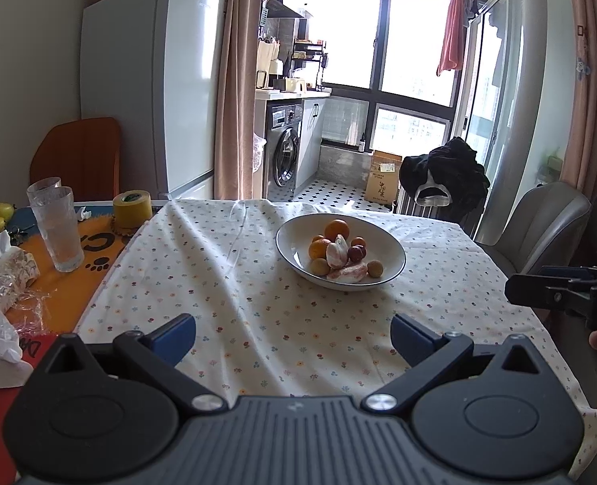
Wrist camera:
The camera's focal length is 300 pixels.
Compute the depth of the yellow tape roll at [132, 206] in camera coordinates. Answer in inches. Roughly 19.7 in from the viewpoint.
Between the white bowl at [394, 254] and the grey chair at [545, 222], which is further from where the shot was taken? That's the grey chair.
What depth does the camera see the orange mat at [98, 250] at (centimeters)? Somewhere near 44.3 cm.
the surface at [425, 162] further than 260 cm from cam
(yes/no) No.
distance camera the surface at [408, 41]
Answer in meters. Looks like 2.175 m.
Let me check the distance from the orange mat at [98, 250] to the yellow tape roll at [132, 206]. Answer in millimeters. roughly 108 mm
